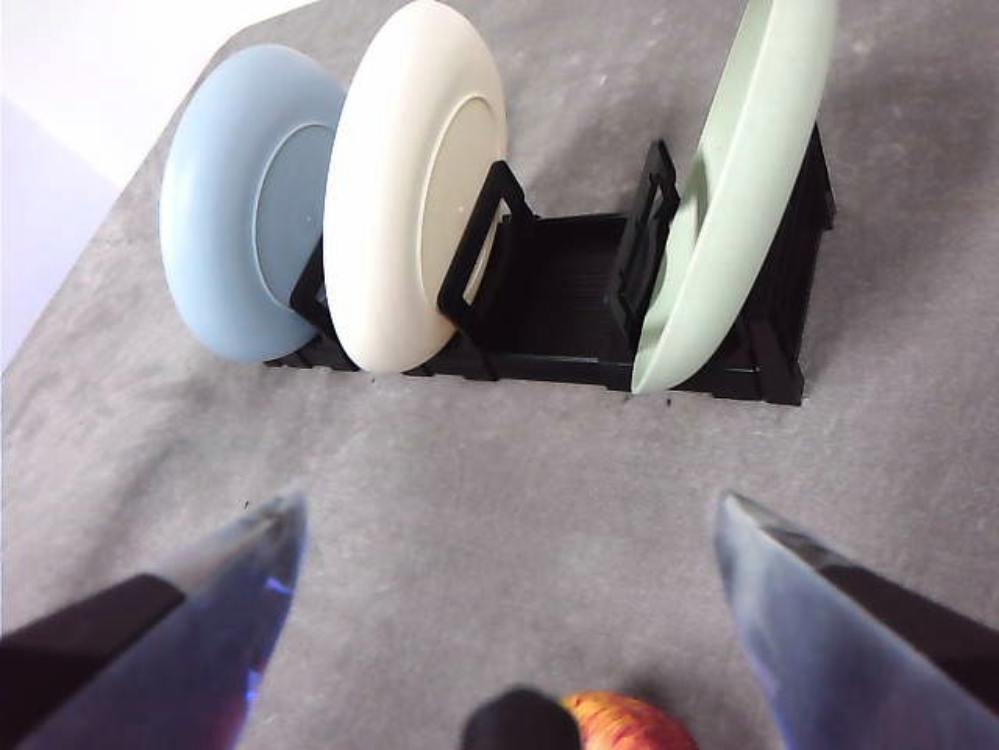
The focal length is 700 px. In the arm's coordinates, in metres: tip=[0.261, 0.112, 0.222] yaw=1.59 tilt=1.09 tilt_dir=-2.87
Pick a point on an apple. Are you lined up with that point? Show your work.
Apple: pixel (631, 722)
Where the gripper would land if it went straight down: (732, 732)
Error right in the image ≈ -0.025 m
Error up in the image ≈ -0.006 m
Image right, in the arm's axes = (cos(yaw), sin(yaw)) = (cos(1.59), sin(1.59)) = (-0.019, 1.000)
Image up, in the arm's axes = (-sin(yaw), cos(yaw)) = (-1.000, -0.019)
Move = error right × image right + error up × image up = -0.025 × (-0.019, 1.000) + (-0.006) × (-1.000, -0.019) = (0.006, -0.025) m
Goal = tip + move = (0.261, 0.112) + (0.006, -0.025) = (0.267, 0.087) m
Distance to move = √(0.006² + (-0.025)²) = 0.026 m
Lined up (within 0.02 m)? 0.026 ≥ 0.02, so no
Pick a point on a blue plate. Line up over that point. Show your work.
Blue plate: pixel (234, 203)
Where the gripper would land if it went straight down: (732, 732)
Error right in the image ≈ -0.196 m
Error up in the image ≈ 0.254 m
Image right, in the arm's axes = (cos(yaw), sin(yaw)) = (cos(1.59), sin(1.59)) = (-0.019, 1.000)
Image up, in the arm's axes = (-sin(yaw), cos(yaw)) = (-1.000, -0.019)
Move = error right × image right + error up × image up = -0.196 × (-0.019, 1.000) + 0.254 × (-1.000, -0.019) = (-0.250, -0.201) m
Goal = tip + move = (0.261, 0.112) + (-0.250, -0.201) = (0.011, -0.089) m
Distance to move = √((-0.250)² + (-0.201)²) = 0.321 m
Already lined up (within 0.02 m)? 0.321 ≥ 0.02, so no
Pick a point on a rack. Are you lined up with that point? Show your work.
Rack: pixel (562, 297)
Where the gripper would land if it went straight down: (732, 732)
Error right in the image ≈ -0.054 m
Error up in the image ≈ 0.246 m
Image right, in the arm's axes = (cos(yaw), sin(yaw)) = (cos(1.59), sin(1.59)) = (-0.019, 1.000)
Image up, in the arm's axes = (-sin(yaw), cos(yaw)) = (-1.000, -0.019)
Move = error right × image right + error up × image up = -0.054 × (-0.019, 1.000) + 0.246 × (-1.000, -0.019) = (-0.245, -0.059) m
Goal = tip + move = (0.261, 0.112) + (-0.245, -0.059) = (0.016, 0.053) m
Distance to move = √((-0.245)² + (-0.059)²) = 0.252 m
Lined up (within 0.02 m)? 0.252 ≥ 0.02, so no
